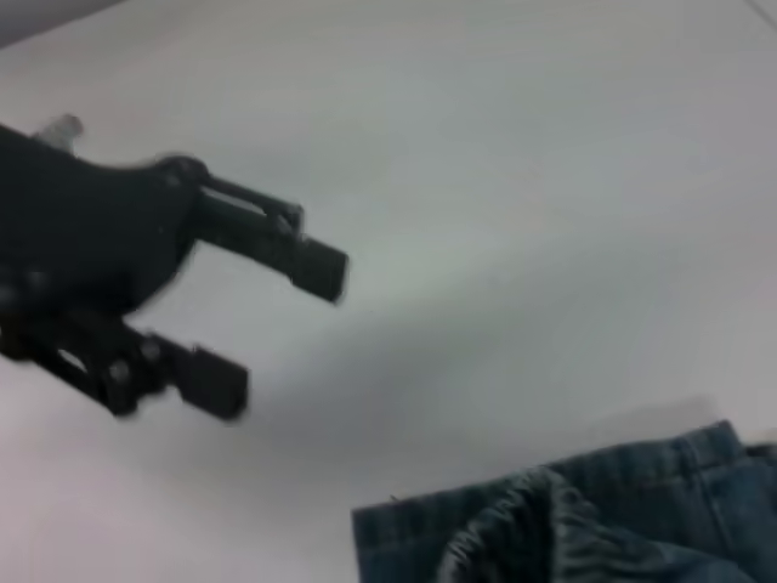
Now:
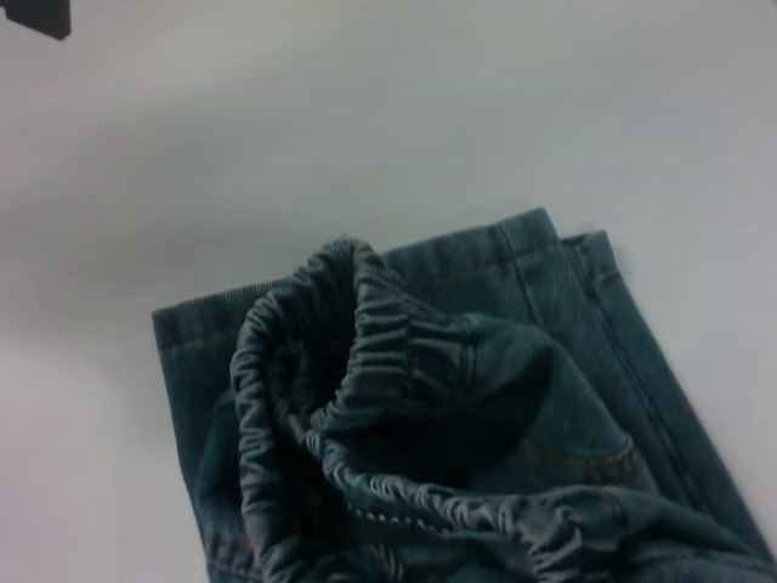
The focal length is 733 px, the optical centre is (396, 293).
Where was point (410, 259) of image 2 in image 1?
[593, 467]
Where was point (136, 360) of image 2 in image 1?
[330, 542]
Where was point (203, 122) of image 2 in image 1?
[391, 312]
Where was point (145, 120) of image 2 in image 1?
[341, 310]
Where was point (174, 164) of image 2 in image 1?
[366, 352]
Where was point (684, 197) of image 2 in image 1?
out of view
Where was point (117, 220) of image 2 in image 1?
[315, 404]
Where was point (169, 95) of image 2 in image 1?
[362, 287]
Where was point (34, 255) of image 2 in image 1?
[244, 434]
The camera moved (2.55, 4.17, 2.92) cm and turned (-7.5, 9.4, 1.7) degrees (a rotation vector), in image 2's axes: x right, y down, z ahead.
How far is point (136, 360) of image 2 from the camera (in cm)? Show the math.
Match in image 1: (330, 542)
Lens distortion: small
Corrected for the turn = (330, 542) rotated by (7.5, -9.4, -1.7) degrees = (216, 448)
Disparity in y = 448 − 360 = 88 px
Pixels from centre = 448 − 293 = 155 px
Depth = (focal length × move down − pixels from centre × move ahead) ÷ disparity = (733 × 4.17 − 155 × 2.92) ÷ 88 = (3056.61 − 452.6) ÷ 88 = 2604.01 ÷ 88 = 29.6 cm
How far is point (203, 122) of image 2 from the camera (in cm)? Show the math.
Match in image 1: (391, 312)
Lens distortion: small
Corrected for the turn = (391, 312) rotated by (7.5, -9.4, -1.7) degrees = (268, 217)
Disparity in y = 217 − 122 = 95 px
Pixels from centre = 217 − 293 = -76 px
Depth = (focal length × move down − pixels from centre × move ahead) ÷ disparity = (733 × 4.17 − (-76) × 2.92) ÷ 95 = (3056.61 − (-221.92)) ÷ 95 = 3278.53 ÷ 95 = 34.5 cm
